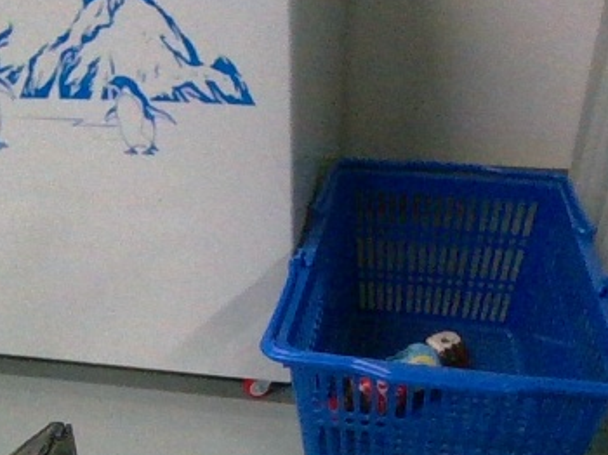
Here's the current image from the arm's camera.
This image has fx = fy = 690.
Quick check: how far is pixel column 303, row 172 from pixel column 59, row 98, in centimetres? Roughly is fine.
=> Just about 27 cm.
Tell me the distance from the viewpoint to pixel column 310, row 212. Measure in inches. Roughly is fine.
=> 33 in.
